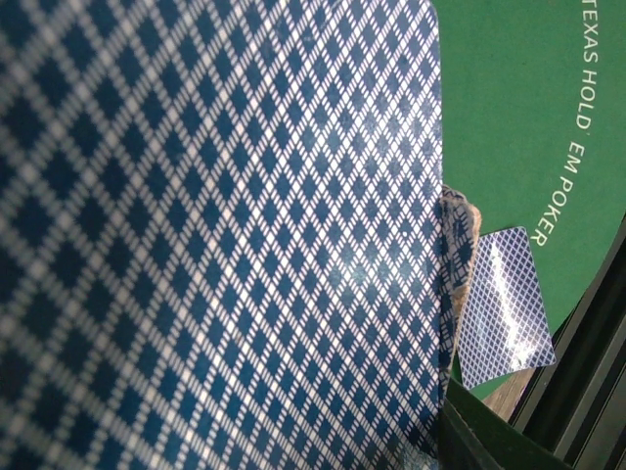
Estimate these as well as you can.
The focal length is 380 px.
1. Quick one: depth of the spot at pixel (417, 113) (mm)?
Roughly 55 mm
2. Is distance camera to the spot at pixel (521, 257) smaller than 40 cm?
Yes
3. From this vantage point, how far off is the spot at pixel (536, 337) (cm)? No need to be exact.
Roughly 23 cm
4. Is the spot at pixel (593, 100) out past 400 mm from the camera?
No
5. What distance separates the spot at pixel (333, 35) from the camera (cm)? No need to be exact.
Roughly 5 cm
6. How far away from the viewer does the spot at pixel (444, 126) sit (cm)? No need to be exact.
Roughly 22 cm
